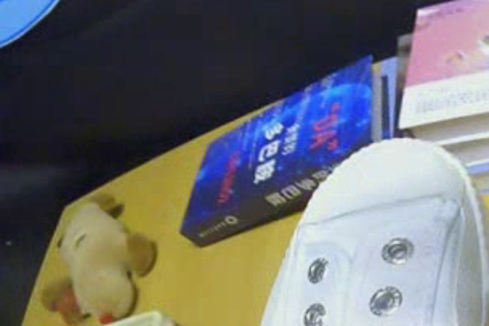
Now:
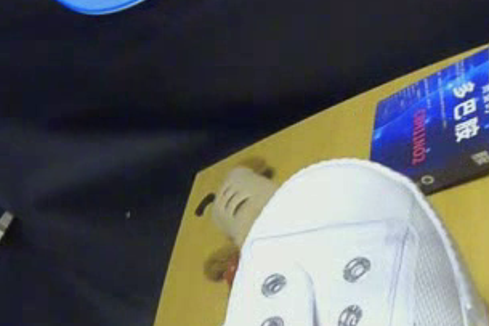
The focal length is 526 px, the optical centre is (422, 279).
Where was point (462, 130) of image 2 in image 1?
[261, 172]
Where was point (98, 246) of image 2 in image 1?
out of view
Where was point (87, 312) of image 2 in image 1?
out of view
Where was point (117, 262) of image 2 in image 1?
out of view
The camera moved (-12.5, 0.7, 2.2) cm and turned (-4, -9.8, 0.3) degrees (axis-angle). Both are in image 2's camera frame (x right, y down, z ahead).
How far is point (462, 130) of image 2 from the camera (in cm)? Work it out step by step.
Same point in image 1: (261, 172)
Lens distortion: too large to triangulate
Estimated depth ≈ 51.1 cm
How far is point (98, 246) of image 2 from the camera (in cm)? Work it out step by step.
Same point in image 1: out of view, so can't triangulate
Estimated depth ≈ 96.4 cm
